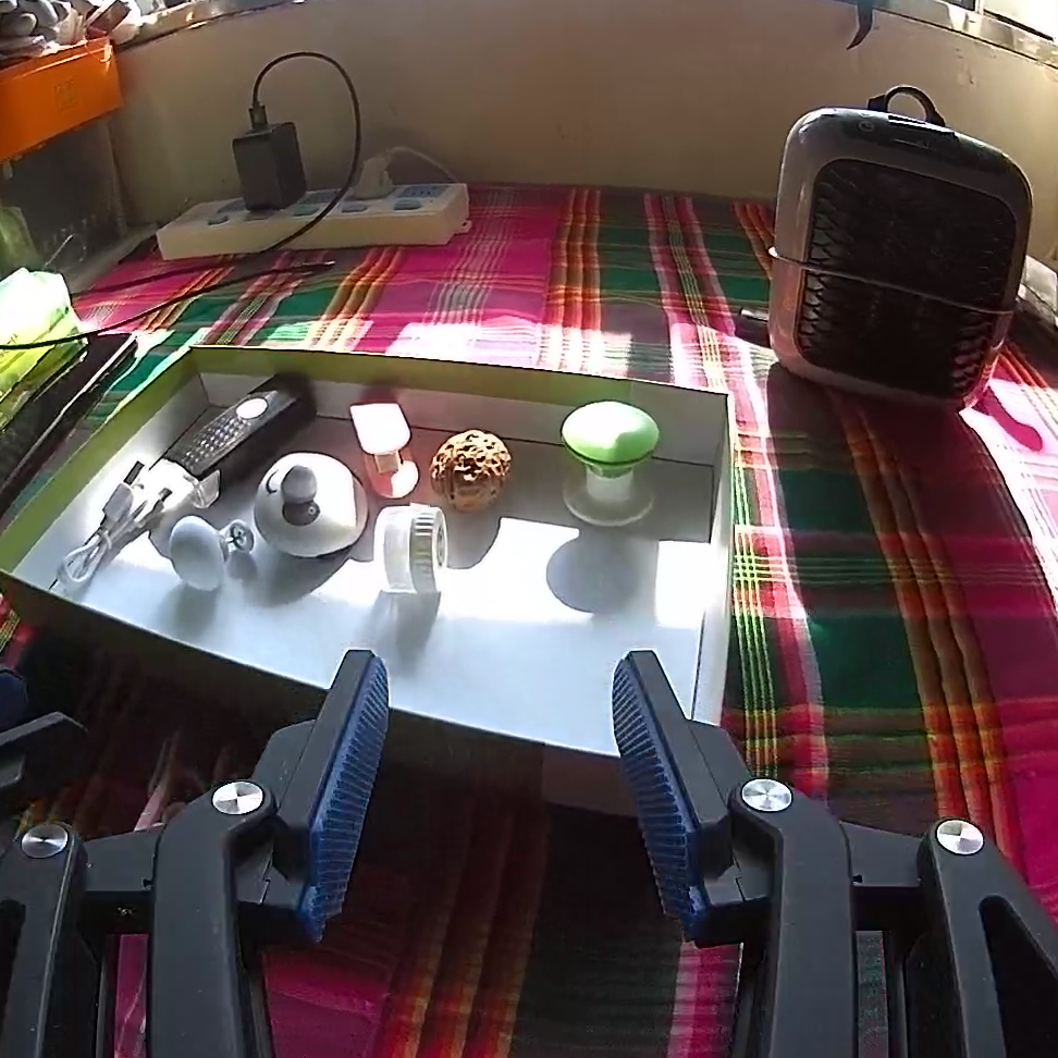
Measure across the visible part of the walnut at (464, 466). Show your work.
True size ≈ 2.6 cm
Edge pixels: (438, 451), (502, 488)
Apparent size = √((502 - 438)² + (488 - 451)²) = 74 px
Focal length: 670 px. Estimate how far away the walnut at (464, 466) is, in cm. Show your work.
Depth = focal length · true size / apparent size = 670 · 2.6 / 74 = 23.5 cm
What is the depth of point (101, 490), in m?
0.245
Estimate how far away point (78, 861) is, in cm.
6.3
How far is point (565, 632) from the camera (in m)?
0.202
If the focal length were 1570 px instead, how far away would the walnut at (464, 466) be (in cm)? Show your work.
Depth = focal length · true size / apparent size = 1570 · 2.6 / 74 = 55.2 cm
